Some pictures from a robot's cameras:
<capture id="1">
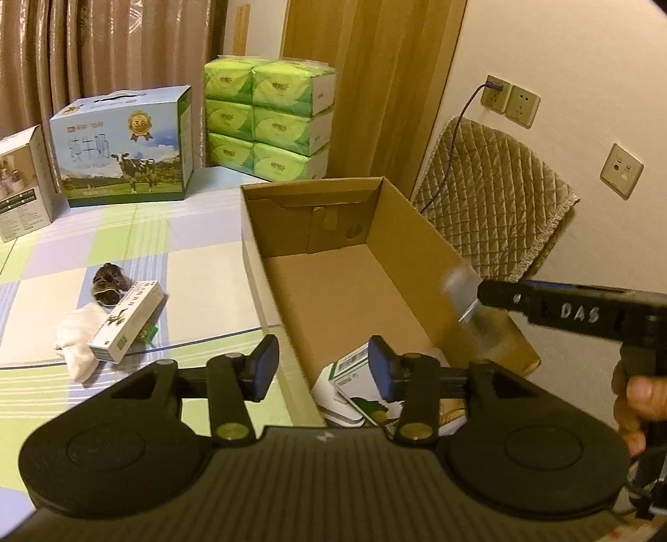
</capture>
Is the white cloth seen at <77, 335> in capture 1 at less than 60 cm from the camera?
yes
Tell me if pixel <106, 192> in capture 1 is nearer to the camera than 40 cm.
no
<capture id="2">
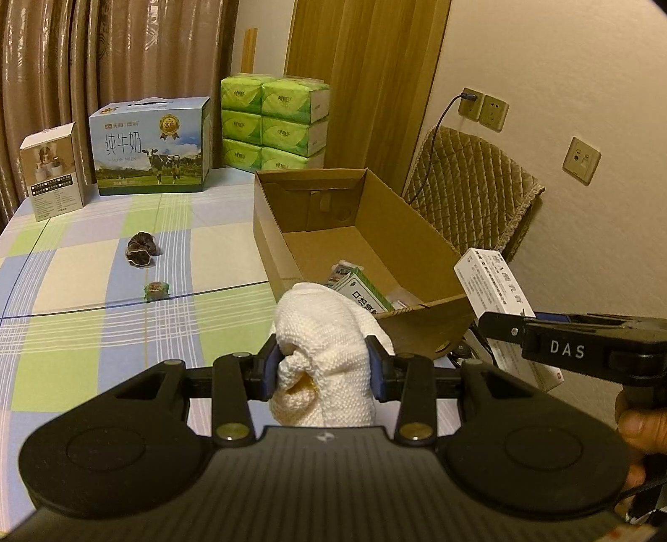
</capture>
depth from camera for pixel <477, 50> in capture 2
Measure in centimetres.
68.0 cm
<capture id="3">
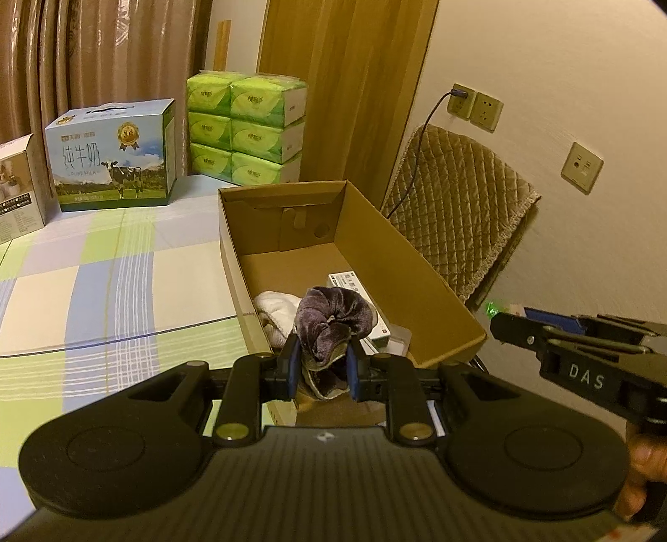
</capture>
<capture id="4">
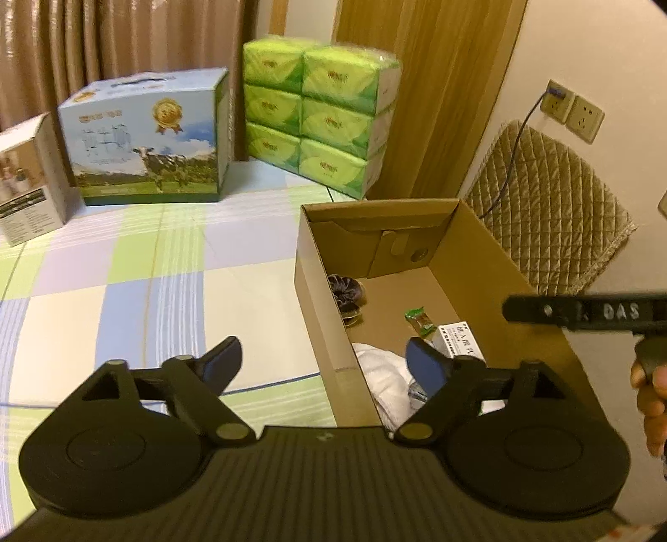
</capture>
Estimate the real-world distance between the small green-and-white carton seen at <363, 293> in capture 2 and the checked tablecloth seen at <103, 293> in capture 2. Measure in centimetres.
38.8 cm
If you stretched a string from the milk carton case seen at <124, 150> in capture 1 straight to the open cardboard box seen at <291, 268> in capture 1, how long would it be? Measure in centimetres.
37.3 cm
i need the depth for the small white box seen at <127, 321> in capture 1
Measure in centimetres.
29.1 cm
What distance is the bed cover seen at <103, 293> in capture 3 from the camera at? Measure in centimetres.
38.2 cm
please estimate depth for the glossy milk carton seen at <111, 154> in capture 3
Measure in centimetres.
45.8 cm
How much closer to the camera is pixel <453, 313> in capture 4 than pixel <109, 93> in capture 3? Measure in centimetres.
52.4 cm
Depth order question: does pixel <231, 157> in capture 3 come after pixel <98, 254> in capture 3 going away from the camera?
yes
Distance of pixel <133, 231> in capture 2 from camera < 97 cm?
yes
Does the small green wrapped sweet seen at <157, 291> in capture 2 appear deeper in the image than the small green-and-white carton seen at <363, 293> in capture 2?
yes
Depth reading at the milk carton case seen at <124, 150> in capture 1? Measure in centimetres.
43.4 cm
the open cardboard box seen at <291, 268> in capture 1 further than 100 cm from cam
no
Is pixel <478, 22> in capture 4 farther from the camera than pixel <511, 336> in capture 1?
yes
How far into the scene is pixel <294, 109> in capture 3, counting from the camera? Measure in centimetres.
55.6 cm
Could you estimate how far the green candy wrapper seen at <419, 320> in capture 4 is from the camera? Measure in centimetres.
38.3 cm
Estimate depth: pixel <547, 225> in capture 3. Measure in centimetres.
60.5 cm
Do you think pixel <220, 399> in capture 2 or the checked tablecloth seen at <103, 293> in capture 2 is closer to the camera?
pixel <220, 399> in capture 2
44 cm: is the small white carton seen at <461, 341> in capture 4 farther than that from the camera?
no
